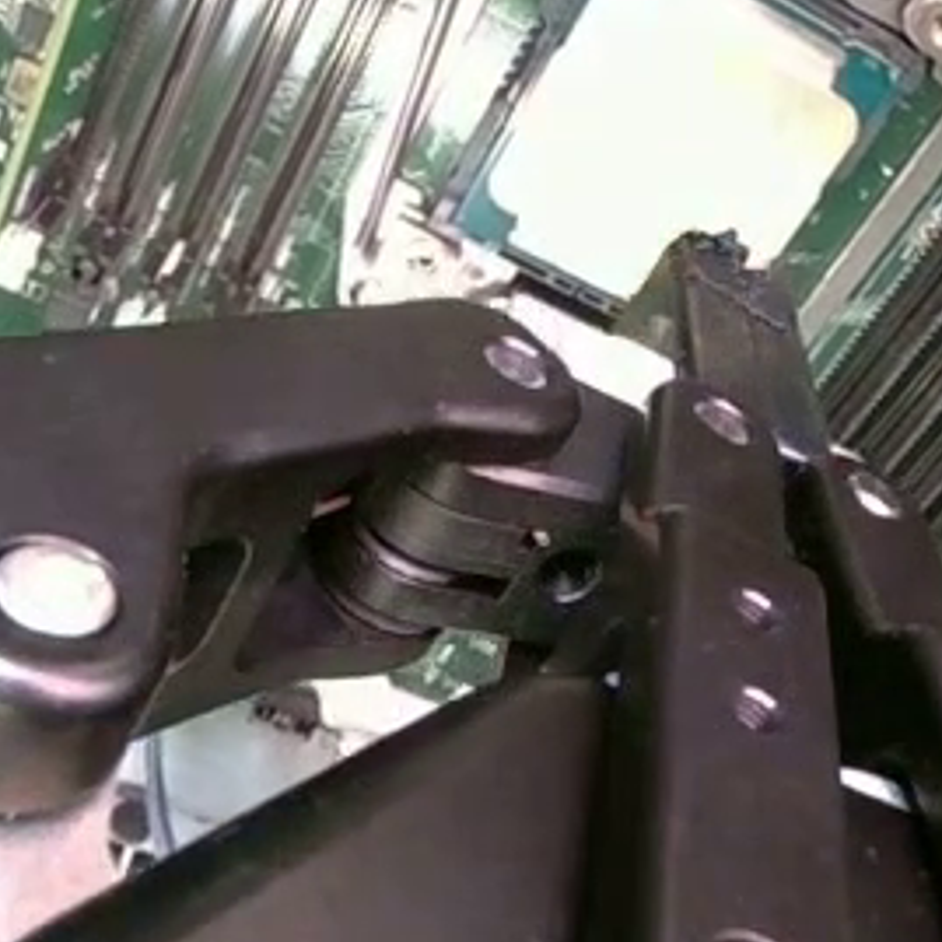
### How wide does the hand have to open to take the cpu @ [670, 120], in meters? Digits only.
0.043

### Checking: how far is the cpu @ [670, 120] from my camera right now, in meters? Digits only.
0.196

